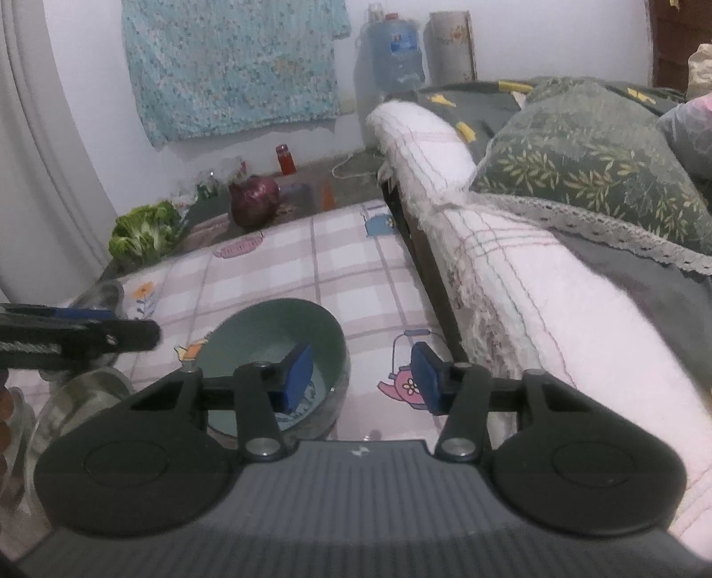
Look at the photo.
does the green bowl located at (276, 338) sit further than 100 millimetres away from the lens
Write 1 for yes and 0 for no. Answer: 1
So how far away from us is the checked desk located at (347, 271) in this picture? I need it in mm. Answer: 344 millimetres
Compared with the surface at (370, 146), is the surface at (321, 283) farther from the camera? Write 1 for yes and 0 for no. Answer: 0
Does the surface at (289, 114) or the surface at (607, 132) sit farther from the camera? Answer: the surface at (289, 114)
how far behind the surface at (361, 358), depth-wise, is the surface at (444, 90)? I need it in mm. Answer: 366 millimetres
